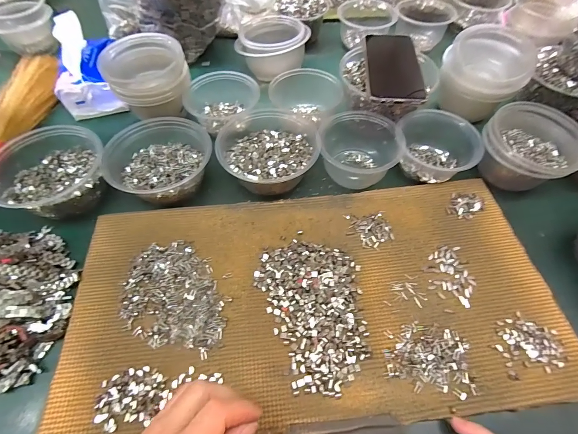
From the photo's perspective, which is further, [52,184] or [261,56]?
[261,56]

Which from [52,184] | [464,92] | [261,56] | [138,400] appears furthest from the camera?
[261,56]

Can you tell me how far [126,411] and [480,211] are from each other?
45.6cm

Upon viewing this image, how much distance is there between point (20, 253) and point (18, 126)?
0.802ft

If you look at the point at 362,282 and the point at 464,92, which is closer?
the point at 362,282

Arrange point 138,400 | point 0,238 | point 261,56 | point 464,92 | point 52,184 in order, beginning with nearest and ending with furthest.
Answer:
point 138,400 → point 0,238 → point 52,184 → point 464,92 → point 261,56

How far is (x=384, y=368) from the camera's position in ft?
0.978

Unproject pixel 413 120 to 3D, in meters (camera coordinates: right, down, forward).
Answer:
(0.189, -0.146, 0.460)

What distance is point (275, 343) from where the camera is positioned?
0.310 m

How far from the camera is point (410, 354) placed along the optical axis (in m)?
0.303

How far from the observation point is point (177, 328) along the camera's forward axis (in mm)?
316

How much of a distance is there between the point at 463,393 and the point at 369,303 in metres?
0.115

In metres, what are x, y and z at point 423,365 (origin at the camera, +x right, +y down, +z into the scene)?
(0.132, 0.146, 0.296)

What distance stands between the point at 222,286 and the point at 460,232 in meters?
0.302

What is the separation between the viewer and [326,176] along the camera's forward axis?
0.442 meters

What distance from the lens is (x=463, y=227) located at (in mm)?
389

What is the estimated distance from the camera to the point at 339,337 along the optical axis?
309 mm

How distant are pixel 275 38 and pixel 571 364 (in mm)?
599

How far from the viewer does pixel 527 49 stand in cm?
44.7

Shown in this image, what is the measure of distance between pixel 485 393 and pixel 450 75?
427 mm

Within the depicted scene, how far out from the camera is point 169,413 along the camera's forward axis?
216 millimetres

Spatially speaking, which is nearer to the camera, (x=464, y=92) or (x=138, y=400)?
(x=138, y=400)

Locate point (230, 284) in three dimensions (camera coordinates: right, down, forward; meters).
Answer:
(-0.066, 0.077, 0.345)
